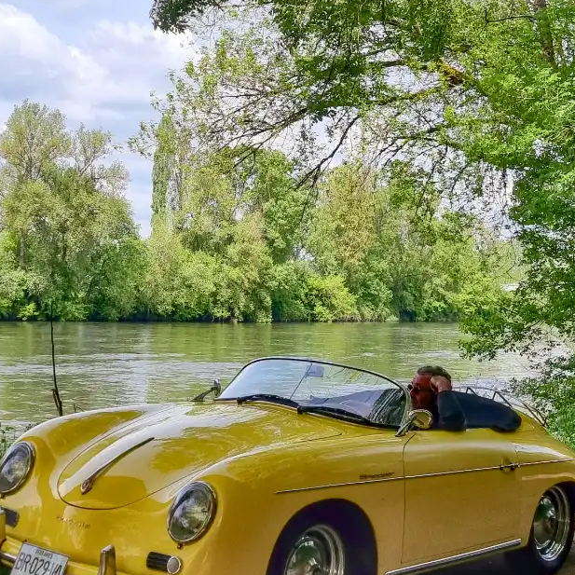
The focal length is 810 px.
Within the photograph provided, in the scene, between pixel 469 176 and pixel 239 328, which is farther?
pixel 239 328

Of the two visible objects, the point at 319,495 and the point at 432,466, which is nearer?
the point at 319,495

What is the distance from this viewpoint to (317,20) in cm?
820

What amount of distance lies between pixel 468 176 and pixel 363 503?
14.3m

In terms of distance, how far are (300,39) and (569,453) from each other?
5.84 meters

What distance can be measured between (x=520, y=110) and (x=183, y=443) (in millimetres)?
9862

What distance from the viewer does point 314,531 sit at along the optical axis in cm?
383

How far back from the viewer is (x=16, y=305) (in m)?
49.0

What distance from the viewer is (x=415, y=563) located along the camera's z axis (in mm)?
4221

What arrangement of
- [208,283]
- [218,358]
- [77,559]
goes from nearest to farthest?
[77,559] < [218,358] < [208,283]

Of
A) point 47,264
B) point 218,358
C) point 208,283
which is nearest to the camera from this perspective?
point 218,358

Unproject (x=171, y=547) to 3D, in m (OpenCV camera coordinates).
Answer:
(-0.50, 1.11, 3.42)

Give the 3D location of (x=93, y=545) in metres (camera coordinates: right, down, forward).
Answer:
(-0.87, 1.15, 3.58)

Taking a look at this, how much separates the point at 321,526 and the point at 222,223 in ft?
167

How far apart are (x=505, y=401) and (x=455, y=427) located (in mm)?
870

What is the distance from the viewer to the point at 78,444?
434 cm

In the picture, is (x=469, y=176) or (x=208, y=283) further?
(x=208, y=283)

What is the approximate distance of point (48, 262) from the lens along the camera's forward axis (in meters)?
45.5

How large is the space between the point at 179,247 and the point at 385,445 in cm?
5267

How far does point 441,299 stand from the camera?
43.3 m

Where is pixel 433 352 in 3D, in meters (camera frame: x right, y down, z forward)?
(5.77, 2.58, 32.05)

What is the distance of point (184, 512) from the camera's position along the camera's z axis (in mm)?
3477

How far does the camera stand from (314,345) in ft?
114
